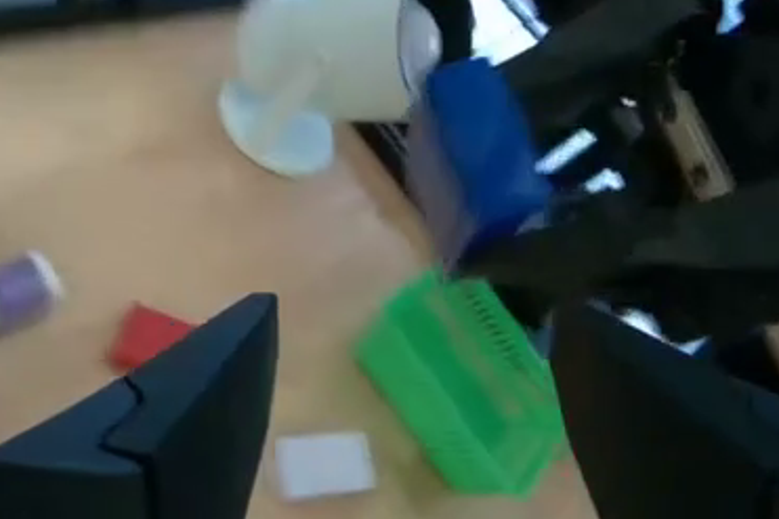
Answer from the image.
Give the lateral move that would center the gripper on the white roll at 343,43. Left by 15 millimeters
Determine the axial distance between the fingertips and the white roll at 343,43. ~355 millimeters
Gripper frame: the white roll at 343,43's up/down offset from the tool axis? Up by 4 millimeters
